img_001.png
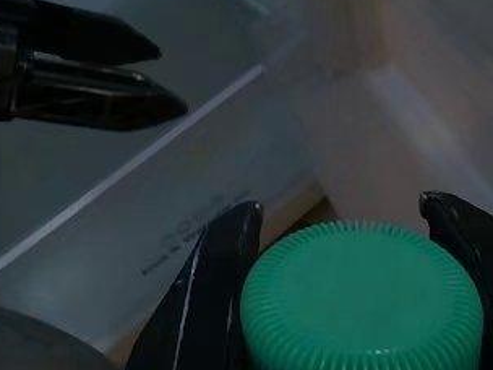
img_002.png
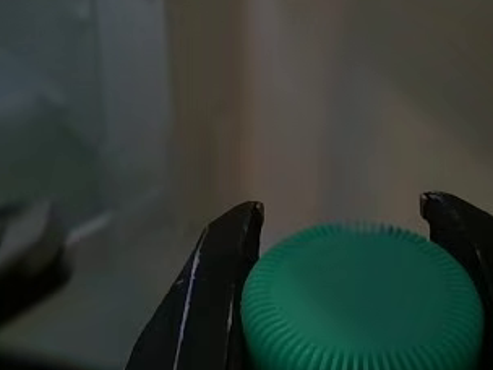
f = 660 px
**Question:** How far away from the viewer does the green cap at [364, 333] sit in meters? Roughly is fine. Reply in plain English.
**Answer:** The green cap at [364, 333] sits about 0.07 m away.

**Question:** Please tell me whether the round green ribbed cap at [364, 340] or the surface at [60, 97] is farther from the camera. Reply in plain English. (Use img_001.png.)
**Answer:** Probably the surface at [60, 97].

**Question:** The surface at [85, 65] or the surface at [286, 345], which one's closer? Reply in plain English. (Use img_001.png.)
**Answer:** That's the surface at [286, 345].

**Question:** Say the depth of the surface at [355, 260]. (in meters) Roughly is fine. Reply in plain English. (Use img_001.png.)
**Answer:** That's 0.08 m.

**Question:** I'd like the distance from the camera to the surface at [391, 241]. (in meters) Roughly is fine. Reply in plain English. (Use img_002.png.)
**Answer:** Estimated at 0.08 m.

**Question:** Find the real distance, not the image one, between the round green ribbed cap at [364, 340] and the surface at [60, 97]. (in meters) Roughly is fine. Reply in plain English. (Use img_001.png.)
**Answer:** The distance is about 0.25 m.

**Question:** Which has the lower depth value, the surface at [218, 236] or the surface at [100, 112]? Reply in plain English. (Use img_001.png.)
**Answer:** Closer: the surface at [218, 236]

